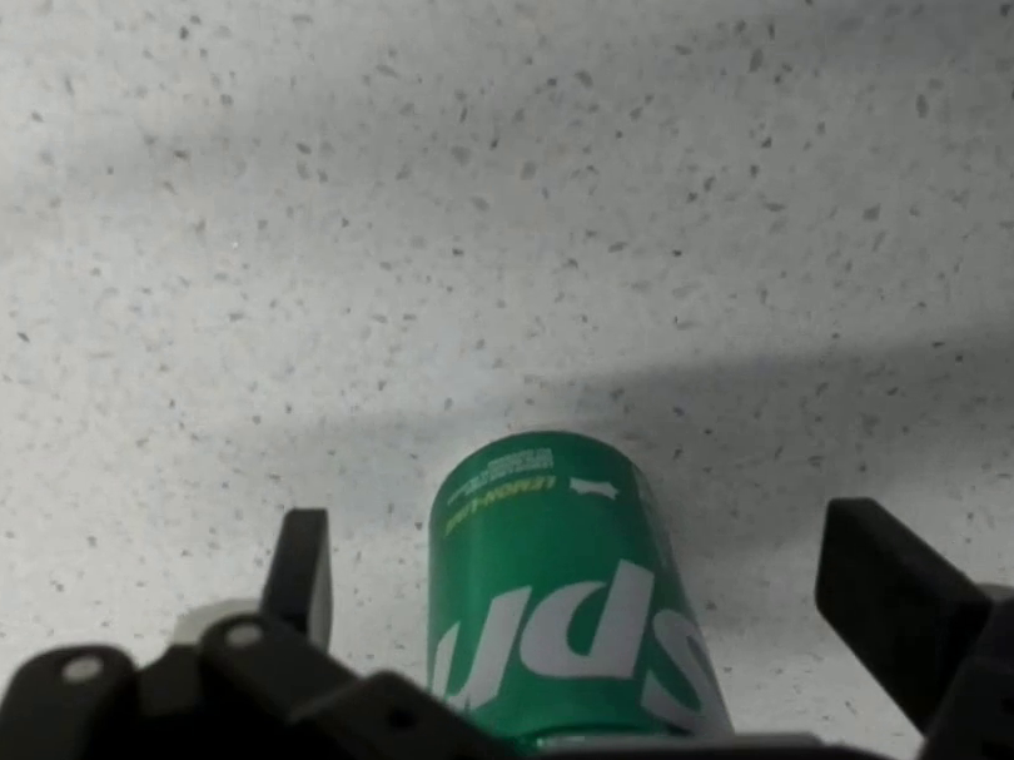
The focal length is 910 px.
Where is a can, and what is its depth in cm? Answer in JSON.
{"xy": [570, 662], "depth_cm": 15.5}
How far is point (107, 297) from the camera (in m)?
0.209
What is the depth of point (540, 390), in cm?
21.7
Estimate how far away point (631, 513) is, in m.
0.195
